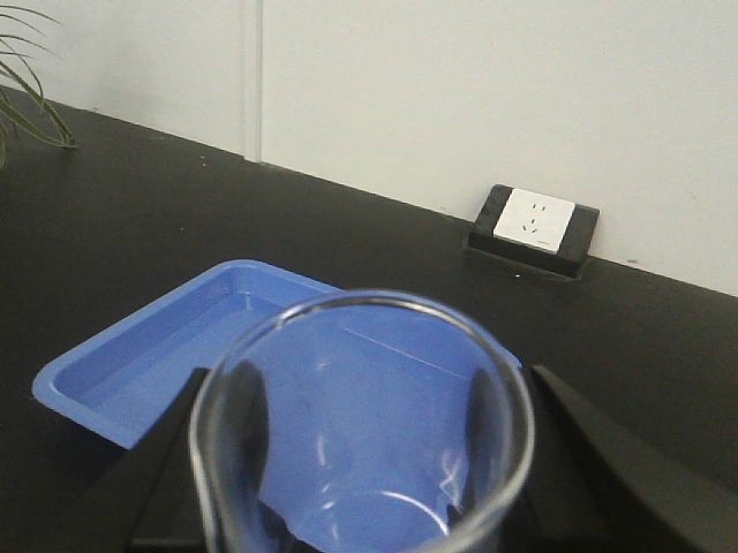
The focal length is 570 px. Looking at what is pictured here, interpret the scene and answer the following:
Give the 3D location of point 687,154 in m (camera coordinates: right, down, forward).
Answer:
(0.386, -0.123, 0.696)

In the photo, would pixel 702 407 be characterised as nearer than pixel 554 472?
No

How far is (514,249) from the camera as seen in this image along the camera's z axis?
2.440 feet

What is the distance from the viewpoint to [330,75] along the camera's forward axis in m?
0.883

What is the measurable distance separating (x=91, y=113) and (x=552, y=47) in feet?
2.916

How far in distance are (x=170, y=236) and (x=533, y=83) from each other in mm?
503

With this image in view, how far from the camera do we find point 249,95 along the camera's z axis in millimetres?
961

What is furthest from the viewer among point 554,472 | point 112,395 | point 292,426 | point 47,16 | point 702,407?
point 47,16

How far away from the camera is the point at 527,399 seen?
10.2 centimetres

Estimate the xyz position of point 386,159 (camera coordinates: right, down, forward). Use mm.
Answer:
(29, -152, 888)

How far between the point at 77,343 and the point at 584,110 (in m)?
0.634

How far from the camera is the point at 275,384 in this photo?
11.4 cm

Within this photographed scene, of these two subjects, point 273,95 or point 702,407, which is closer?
point 702,407

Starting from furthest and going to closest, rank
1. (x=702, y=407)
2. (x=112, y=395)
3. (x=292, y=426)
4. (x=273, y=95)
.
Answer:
(x=273, y=95) > (x=702, y=407) > (x=112, y=395) > (x=292, y=426)

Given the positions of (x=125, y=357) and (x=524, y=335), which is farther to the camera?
(x=524, y=335)

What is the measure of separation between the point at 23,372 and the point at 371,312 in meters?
0.451

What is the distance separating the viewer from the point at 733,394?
545 millimetres

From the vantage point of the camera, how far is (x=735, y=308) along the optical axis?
2.269 ft

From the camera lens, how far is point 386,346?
0.117 m

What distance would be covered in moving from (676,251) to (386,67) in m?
0.467

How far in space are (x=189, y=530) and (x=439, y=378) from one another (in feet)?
0.185

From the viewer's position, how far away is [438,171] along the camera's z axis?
85.5 cm

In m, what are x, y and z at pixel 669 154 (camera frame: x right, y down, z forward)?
(0.368, -0.125, 0.705)
